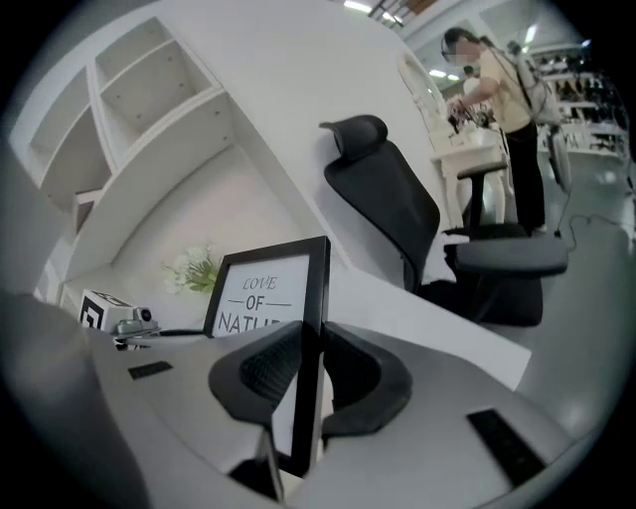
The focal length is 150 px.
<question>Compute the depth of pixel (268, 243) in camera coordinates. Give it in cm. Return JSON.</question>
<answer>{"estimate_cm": 52.7}</answer>
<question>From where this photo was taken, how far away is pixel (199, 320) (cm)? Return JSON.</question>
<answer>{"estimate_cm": 46.2}</answer>
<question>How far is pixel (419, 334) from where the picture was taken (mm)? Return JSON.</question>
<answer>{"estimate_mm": 170}</answer>
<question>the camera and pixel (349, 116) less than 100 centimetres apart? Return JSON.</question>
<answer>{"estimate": true}</answer>
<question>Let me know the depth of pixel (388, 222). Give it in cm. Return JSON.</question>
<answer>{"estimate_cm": 45.5}</answer>
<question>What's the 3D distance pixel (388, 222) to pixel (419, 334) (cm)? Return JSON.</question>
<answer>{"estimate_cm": 36.6}</answer>
